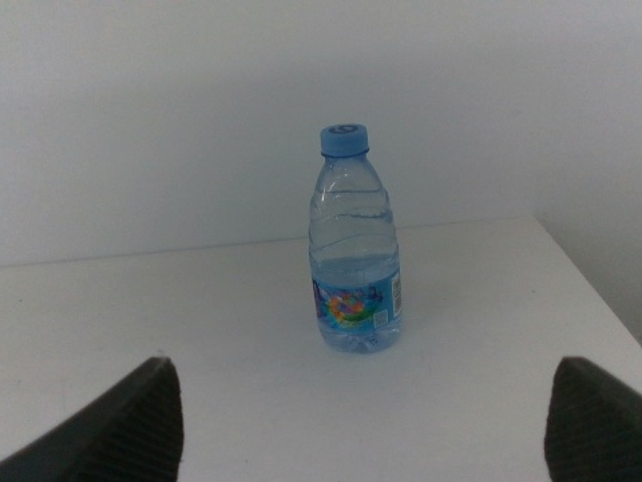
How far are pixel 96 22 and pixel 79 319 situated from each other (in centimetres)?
27.4

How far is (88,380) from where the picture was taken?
18.13 inches

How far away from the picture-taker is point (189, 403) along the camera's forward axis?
0.421 metres

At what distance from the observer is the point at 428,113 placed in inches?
23.78

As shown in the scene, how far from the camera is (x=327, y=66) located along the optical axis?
0.586 m

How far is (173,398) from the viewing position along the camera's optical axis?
0.367ft

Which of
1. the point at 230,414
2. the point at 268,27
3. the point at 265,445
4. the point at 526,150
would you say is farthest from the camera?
the point at 526,150

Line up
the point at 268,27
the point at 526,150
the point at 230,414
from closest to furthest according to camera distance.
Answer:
1. the point at 230,414
2. the point at 268,27
3. the point at 526,150

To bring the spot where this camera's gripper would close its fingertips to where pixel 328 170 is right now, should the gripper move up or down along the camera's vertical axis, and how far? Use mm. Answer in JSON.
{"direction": "up", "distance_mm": 79}

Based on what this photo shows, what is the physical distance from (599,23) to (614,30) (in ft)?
0.052

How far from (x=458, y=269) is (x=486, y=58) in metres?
0.204

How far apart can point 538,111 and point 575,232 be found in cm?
14.6

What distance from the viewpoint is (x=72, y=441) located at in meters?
0.085

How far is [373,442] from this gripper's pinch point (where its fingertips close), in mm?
266

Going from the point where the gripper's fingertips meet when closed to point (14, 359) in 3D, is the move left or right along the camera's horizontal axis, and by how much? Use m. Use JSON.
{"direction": "left", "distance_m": 0.258}

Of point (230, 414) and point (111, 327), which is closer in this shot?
point (230, 414)

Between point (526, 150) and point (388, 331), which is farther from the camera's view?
point (526, 150)

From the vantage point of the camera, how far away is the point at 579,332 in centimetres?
45.0

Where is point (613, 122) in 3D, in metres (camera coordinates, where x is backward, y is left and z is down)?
(-0.601, -0.291, -0.118)

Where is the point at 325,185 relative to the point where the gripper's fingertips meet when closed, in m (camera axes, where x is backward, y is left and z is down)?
(-0.288, 0.006, -0.069)

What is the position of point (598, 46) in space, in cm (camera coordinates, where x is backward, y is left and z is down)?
(-56.8, -26.1, -18.3)

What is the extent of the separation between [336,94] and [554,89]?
0.698ft

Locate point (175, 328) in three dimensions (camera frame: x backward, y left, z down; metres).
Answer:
(-0.519, 0.124, 0.075)

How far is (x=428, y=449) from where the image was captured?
359 millimetres

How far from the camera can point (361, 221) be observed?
0.408 m

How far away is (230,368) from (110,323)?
0.485 feet
